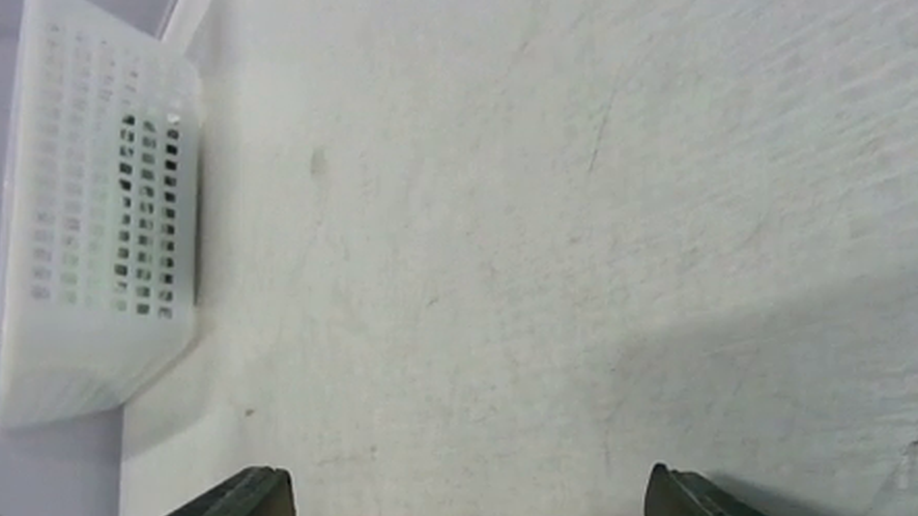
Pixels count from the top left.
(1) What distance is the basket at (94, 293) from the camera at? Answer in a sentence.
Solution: The camera sees the basket at a depth of 17.8 inches.
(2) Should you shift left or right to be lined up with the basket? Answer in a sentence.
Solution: Horizontally, the basket is offset from the gripper to the left.
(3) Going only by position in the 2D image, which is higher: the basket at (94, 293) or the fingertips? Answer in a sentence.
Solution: In the 2D image, the basket at (94, 293) appears higher than the fingertips.
